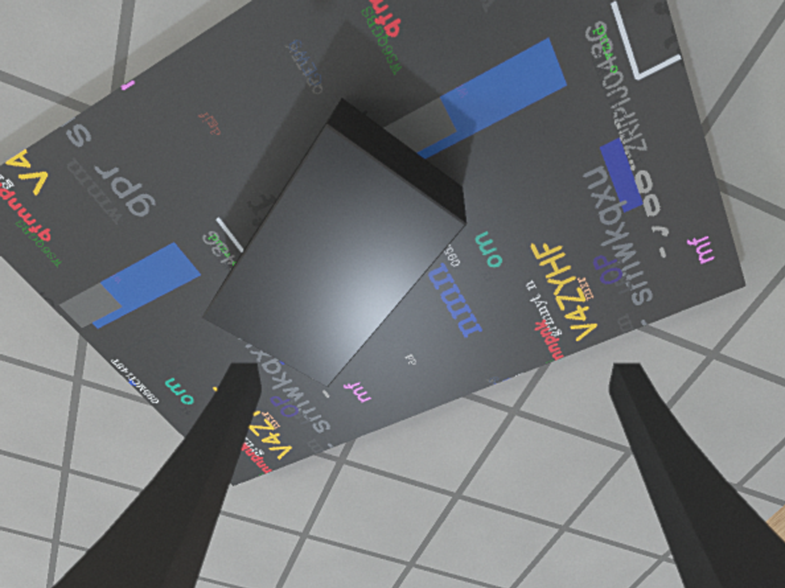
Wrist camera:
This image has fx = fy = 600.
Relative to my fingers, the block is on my left.
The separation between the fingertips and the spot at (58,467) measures 23 cm.
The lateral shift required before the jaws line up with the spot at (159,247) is 9 cm to the left.
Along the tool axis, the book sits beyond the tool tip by 8 cm.
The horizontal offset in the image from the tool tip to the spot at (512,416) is 3 cm to the right.
